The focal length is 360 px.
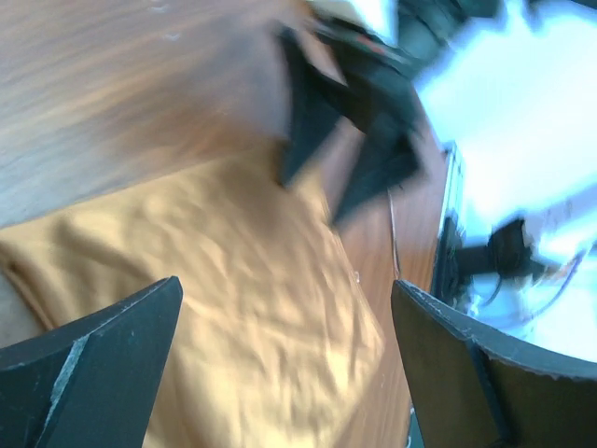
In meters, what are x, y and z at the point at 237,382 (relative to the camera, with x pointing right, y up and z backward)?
(-0.045, -0.104, -0.243)

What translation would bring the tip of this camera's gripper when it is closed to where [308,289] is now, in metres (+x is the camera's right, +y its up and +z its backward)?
(0.011, -0.030, -0.169)

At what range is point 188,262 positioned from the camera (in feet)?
0.77

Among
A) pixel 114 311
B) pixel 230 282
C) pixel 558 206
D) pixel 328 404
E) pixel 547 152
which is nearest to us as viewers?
pixel 114 311

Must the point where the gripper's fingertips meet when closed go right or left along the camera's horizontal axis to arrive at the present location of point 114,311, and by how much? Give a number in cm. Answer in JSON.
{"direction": "left", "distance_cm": 4.6}

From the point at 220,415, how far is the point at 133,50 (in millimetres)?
244

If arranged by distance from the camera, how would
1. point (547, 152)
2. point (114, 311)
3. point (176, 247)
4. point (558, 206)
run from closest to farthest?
point (114, 311), point (176, 247), point (558, 206), point (547, 152)

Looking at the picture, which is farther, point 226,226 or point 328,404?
point 328,404

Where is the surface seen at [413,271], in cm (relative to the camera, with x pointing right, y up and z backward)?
(14.8, -6.0, -49.2)

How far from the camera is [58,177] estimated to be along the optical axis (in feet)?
0.62

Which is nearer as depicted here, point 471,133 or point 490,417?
point 490,417

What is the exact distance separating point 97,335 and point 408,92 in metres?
0.21

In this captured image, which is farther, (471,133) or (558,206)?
(471,133)

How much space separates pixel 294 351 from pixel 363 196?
134mm

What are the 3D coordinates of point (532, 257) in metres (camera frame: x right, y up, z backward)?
(0.305, -0.040, -0.483)

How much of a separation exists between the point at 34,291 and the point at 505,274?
1.793 feet

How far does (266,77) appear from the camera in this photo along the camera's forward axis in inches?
13.41

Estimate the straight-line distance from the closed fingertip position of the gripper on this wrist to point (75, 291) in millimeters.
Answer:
114

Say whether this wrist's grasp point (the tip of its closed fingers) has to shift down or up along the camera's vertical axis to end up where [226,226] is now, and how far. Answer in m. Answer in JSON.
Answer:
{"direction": "up", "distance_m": 0.025}

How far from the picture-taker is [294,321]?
0.30 metres

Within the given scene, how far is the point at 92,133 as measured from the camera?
206 mm

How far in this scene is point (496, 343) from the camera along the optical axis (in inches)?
3.30

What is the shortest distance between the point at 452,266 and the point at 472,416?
0.53 meters

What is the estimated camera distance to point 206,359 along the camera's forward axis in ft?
0.75

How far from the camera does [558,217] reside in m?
0.45

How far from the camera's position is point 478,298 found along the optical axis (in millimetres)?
645

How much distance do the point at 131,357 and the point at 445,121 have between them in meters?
0.77
